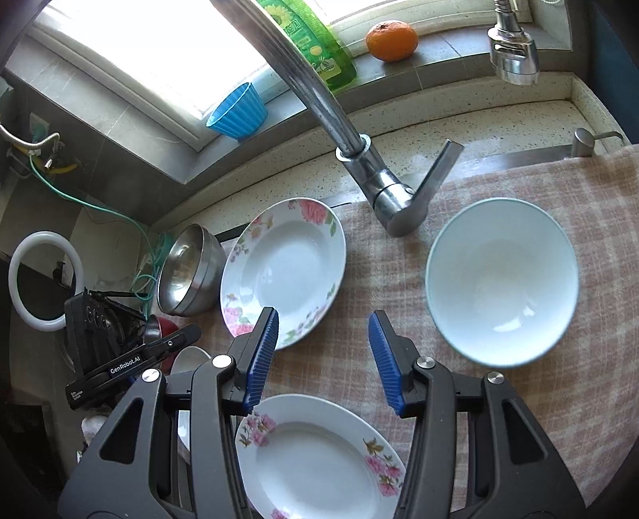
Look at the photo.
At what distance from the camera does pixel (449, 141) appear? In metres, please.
Approx. 0.143 metres

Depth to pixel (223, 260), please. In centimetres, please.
Approx. 33.3 centimetres

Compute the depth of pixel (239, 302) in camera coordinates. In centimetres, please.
Approx. 29.1 centimetres

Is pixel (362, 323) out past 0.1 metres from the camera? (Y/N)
Y

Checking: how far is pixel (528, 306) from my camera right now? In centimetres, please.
Approx. 12.8 centimetres

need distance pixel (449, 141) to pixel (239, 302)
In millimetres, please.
Approx. 279 millimetres

